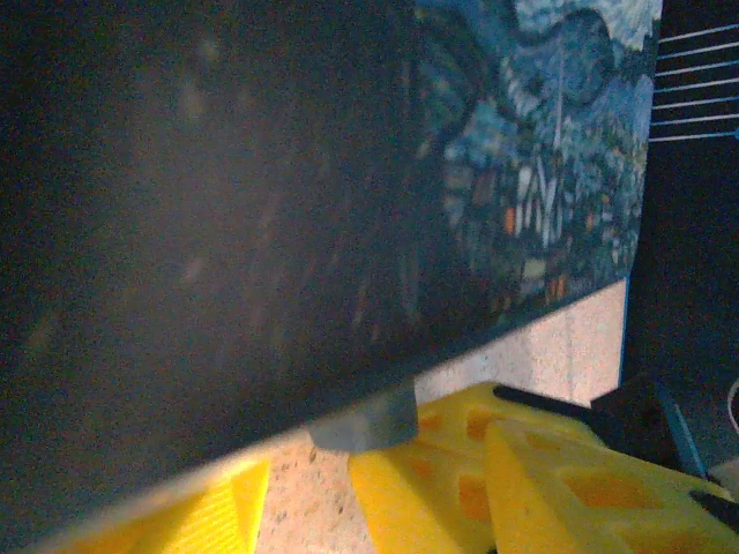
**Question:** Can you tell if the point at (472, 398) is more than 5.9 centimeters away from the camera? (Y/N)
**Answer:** Y

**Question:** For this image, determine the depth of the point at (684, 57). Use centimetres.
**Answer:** 50.6

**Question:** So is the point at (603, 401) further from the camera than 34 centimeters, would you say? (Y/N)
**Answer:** N

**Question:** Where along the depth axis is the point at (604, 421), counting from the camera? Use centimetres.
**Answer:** 12.6

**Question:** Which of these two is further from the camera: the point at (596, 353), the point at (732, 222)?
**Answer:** point at (732, 222)

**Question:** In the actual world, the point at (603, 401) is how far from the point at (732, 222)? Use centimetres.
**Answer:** 48.4

